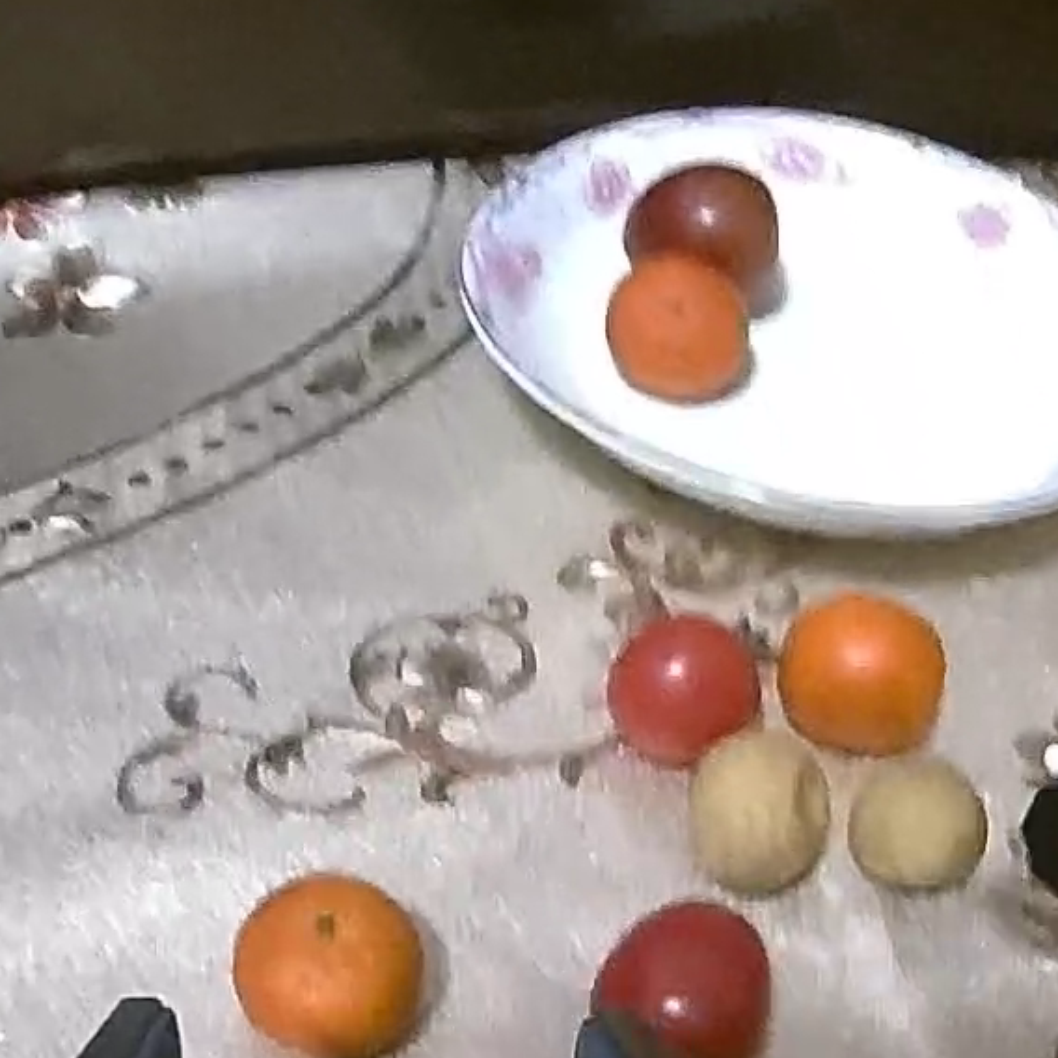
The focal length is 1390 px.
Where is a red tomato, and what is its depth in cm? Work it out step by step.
Location: (680, 690)
Endpoints: (617, 728), (746, 642)
Size in the image = sqrt((746 - 617)^2 + (728 - 642)^2) = 155 px
Real size ≈ 3.0 cm
Distance from the camera = focal length * real size / size in the image = 1390 * 3.0 / 155 = 26.9 cm
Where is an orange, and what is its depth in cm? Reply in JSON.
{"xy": [675, 330], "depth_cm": 31.3}
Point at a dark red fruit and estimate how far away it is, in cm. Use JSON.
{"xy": [706, 220], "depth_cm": 32.7}
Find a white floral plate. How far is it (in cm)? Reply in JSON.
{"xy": [922, 436], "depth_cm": 31.9}
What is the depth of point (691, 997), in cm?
20.8
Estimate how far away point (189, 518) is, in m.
0.315
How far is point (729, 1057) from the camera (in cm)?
20.9
